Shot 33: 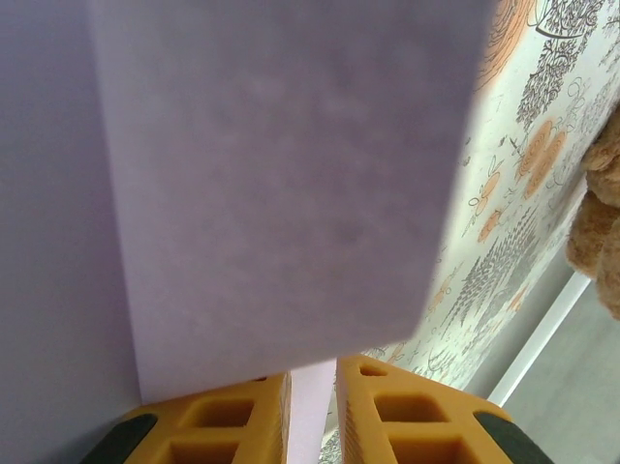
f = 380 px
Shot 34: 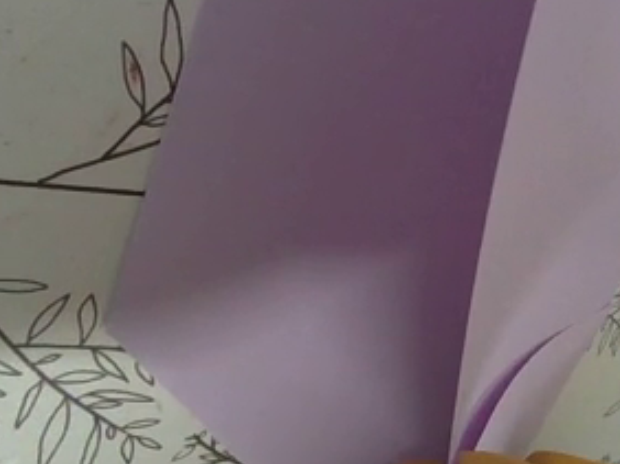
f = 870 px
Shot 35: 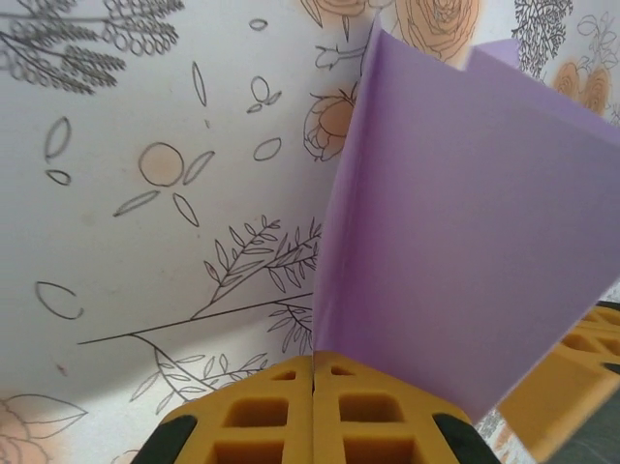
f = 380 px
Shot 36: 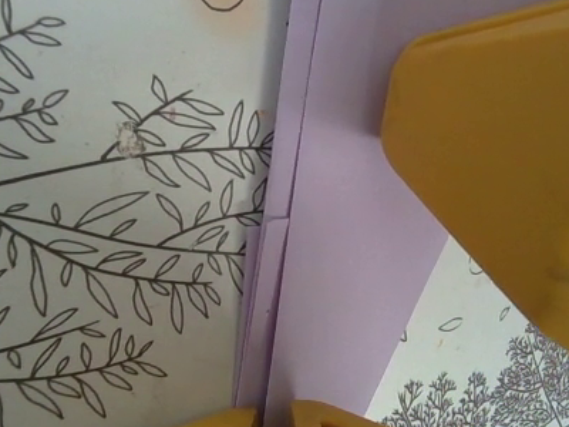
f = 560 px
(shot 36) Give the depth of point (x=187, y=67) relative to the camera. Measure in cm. Approximately 7.4 centimeters.
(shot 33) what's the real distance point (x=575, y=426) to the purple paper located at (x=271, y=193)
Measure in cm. Approximately 79.4 centimeters.
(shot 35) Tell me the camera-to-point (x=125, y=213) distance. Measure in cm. Approximately 7.8 centimeters.
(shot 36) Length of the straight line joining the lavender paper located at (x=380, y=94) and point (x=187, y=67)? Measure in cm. Approximately 3.3 centimeters.
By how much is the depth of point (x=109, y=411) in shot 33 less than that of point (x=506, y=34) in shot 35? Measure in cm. 7.9 centimeters.
